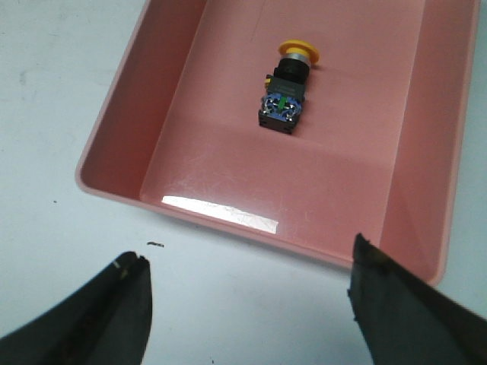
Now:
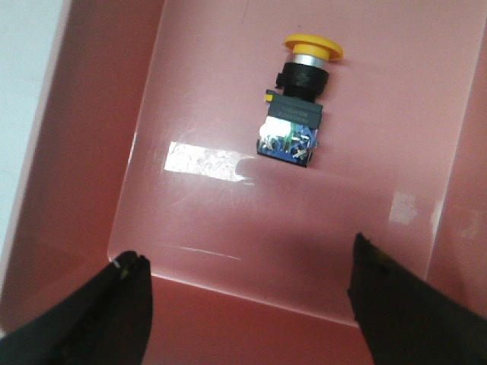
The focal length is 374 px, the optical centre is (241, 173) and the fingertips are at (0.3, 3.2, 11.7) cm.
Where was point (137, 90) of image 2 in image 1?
[175, 78]
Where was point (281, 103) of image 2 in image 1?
[277, 83]
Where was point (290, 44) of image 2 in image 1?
[284, 49]
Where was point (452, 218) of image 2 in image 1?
[401, 178]
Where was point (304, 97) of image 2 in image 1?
[293, 80]
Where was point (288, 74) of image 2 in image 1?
[282, 66]
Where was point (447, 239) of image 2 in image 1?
[398, 192]
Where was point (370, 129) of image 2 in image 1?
[339, 112]
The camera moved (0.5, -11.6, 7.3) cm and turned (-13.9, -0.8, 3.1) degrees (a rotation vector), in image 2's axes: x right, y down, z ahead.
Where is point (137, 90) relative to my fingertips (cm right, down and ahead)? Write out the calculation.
Same point in image 1: (175, 78)
Lens distortion: small
With the camera's turn undone = (175, 78) rotated by (13.9, 0.8, -3.1) degrees = (166, -23)
Shift in y = -23 - 90 = -113 px
Pixels from centre = -23 - 173 = -196 px
Depth = (focal length * move down - pixels from centre * move ahead) / shift = (374 * (-11.6) - (-196) * 7.3) / (-113) = (-4338.4 - (-1430.8)) / (-113) = -2907.6 / (-113) = 25.7 cm
Right of the camera = (x - centre x) * depth / focal length = (137 - 241) * 25.7 / 374 = -7.1 cm
Down from the camera = (y - centre y) * depth / focal length = (90 - 173) * 25.7 / 374 = -5.7 cm
Offset = (right, down, depth) - fingertips = (-7.1, -5.7, 25.7) - (0.3, 3.2, 11.7) = (-7.4, -8.9, 14.0) cm
Is that point where the fingertips would close? no
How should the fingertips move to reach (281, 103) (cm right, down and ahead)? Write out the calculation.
Same point in image 1: (277, 83)
Lens distortion: small
With the camera's turn undone = (277, 83) rotated by (13.9, 0.8, -3.1) degrees = (278, -24)
Shift in y = -24 - 103 = -127 px
Pixels from centre = -24 - 173 = -197 px
Depth = (focal length * move down - pixels from centre * move ahead) / shift = (374 * (-11.6) - (-197) * 7.3) / (-127) = (-4338.4 - (-1438.1)) / (-127) = -2900.3 / (-127) = 22.8 cm
Right of the camera = (x - centre x) * depth / focal length = (281 - 241) * 22.8 / 374 = 2.4 cm
Down from the camera = (y - centre y) * depth / focal length = (103 - 173) * 22.8 / 374 = -4.3 cm
Offset = (right, down, depth) - fingertips = (2.4, -4.3, 22.8) - (0.3, 3.2, 11.7) = (2.1, -7.5, 11.1) cm
Is that point where the fingertips would close? no
